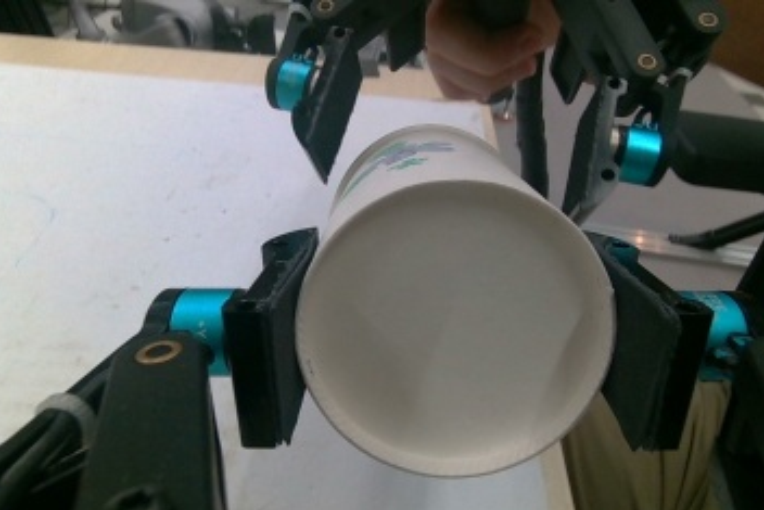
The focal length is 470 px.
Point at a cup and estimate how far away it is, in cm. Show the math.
Pixel: (456, 311)
Edge pixels: (339, 428), (548, 201)
Apparent size = √((548 - 339)² + (428 - 201)²) = 309 px
True size ≈ 5.4 cm
Depth = focal length · true size / apparent size = 470 · 5.4 / 309 = 8.2 cm
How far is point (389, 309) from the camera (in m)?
0.080
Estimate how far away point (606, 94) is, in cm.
13.1
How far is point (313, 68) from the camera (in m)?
0.141
